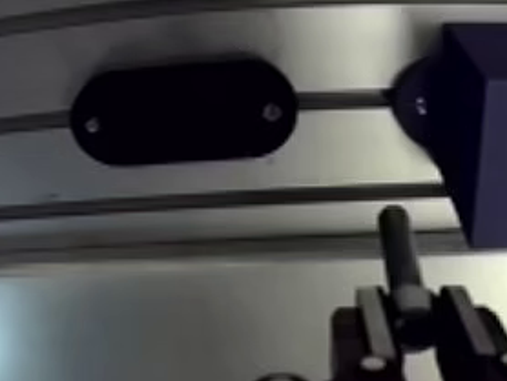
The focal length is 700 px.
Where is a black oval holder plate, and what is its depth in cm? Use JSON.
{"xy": [188, 112], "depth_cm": 30.0}
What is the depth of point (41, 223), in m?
0.35
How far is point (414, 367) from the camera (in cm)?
40.3
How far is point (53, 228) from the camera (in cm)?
35.2
